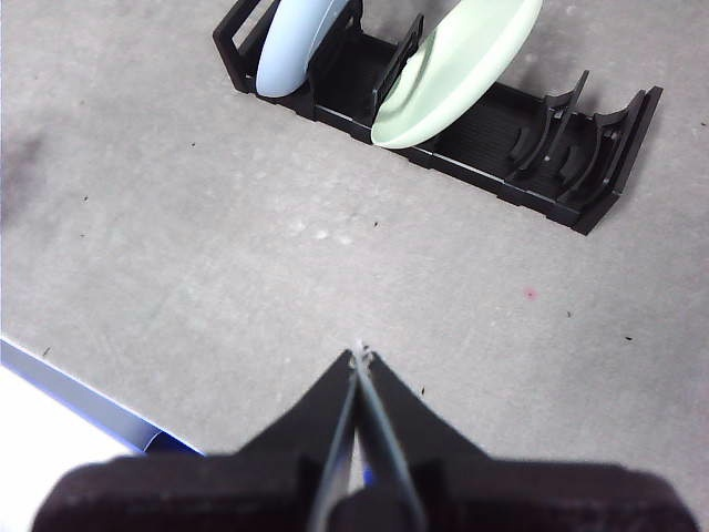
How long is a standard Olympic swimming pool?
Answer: 50 metres
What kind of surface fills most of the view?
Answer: It is a flat, mottled grey surface with a few small dark specks on it.
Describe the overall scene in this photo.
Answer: A black rack stands on a mottled grey surface, holding a light blue plate and a pale green plate. Part of the rack is empty. The dark gripper jaws point in from the bottom of the view, and a bright white area shows at the lower left.
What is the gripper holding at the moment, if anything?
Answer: Nothing
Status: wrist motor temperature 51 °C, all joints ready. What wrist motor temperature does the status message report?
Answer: The wrist motor temperature is reported as 51 °C.
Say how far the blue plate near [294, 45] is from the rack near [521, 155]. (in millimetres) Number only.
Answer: 238
